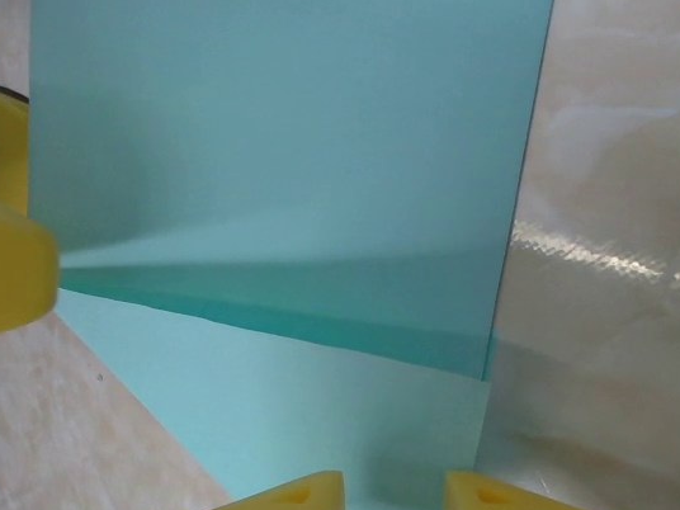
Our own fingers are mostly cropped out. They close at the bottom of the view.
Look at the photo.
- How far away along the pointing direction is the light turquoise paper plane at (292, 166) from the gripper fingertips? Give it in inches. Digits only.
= 2.6
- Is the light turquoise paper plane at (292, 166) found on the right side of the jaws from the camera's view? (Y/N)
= N
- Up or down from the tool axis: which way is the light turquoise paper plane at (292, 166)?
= up
